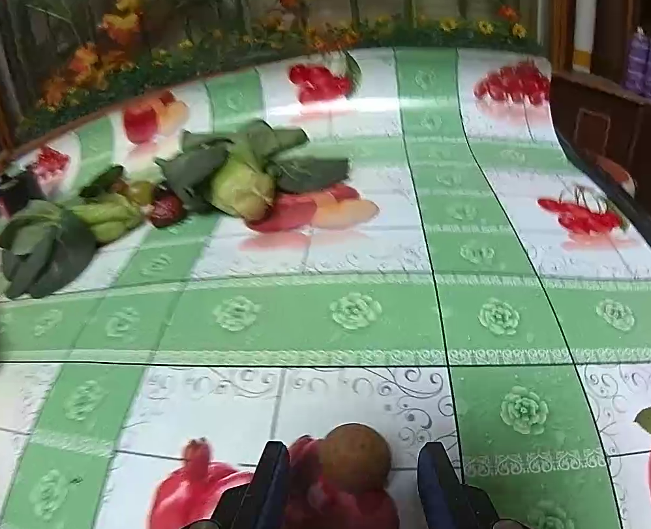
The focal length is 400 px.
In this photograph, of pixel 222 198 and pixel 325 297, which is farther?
pixel 222 198

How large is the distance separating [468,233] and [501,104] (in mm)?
212

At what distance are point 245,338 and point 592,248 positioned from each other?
21.0 centimetres

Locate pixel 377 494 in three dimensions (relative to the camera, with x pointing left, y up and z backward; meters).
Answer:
(-0.017, -0.075, -0.115)

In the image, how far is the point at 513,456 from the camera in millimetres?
119

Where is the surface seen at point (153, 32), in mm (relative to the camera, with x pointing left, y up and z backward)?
(508, 725, -990)

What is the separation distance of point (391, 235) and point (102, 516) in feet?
0.678

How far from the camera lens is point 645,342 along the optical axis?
0.491 feet

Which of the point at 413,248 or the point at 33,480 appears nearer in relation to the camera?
the point at 33,480

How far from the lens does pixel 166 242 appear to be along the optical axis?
0.267 meters

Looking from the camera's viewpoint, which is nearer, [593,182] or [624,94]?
[593,182]

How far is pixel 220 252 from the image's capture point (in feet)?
0.799

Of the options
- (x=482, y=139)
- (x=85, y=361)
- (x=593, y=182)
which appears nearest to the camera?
(x=85, y=361)

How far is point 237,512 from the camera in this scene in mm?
78

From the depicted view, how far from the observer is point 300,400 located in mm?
150

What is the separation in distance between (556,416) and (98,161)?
522mm

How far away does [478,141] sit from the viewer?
0.350 m

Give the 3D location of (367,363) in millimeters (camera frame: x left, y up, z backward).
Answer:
(-17, -41, -161)

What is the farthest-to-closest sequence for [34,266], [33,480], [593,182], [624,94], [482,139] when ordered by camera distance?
1. [624,94]
2. [482,139]
3. [593,182]
4. [34,266]
5. [33,480]

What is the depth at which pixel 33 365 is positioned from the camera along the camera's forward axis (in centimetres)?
18.5

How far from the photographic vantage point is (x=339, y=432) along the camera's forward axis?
11.6 centimetres

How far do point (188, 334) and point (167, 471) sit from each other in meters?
0.072

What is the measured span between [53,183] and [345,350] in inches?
19.29
